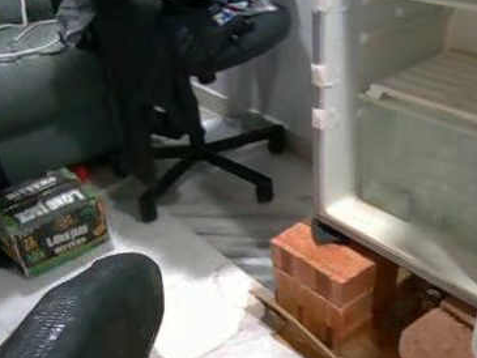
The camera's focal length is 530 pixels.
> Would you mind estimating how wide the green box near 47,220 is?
0.24 m
